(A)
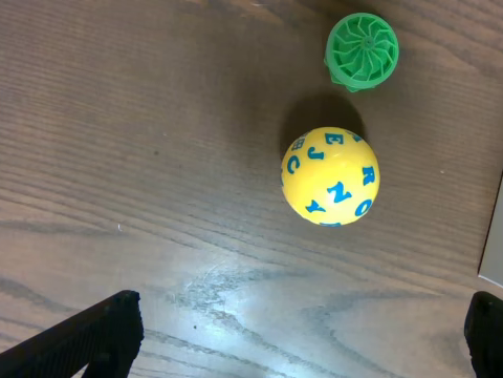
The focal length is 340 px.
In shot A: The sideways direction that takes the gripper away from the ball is left.
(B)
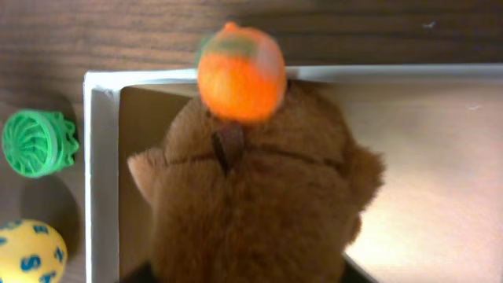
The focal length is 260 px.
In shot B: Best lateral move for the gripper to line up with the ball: left.
